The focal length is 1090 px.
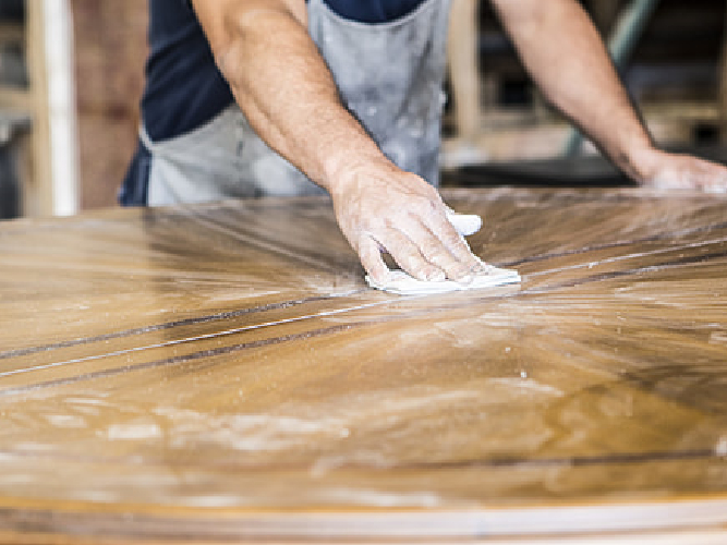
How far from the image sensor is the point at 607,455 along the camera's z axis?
578mm

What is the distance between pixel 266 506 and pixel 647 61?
613 cm

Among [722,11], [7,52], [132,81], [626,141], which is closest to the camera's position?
[626,141]

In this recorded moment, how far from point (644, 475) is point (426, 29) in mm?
1487

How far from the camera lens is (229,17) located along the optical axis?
1.47m

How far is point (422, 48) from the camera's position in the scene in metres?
1.95

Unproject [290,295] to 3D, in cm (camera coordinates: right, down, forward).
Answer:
(-7, 2, 108)

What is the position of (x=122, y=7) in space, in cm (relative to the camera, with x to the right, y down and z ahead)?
(-64, -70, 288)

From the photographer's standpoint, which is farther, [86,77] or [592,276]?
[86,77]

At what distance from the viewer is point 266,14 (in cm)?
142

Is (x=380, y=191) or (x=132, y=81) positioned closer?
(x=380, y=191)

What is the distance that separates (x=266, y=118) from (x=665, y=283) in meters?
0.56

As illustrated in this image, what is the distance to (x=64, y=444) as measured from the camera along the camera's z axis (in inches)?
25.2

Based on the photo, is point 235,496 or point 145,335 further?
point 145,335

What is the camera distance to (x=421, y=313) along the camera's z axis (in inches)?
38.0

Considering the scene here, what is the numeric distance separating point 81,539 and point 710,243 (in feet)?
3.07

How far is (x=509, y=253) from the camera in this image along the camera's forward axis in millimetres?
1272

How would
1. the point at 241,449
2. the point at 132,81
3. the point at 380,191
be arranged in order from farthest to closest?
the point at 132,81 > the point at 380,191 > the point at 241,449

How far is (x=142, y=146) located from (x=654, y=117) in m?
3.06

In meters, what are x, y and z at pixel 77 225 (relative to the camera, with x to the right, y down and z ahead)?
(-0.42, -0.07, 1.58)

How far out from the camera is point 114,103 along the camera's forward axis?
2.93 m

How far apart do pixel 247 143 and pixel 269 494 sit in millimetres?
1405

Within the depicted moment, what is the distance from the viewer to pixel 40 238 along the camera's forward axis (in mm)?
1487
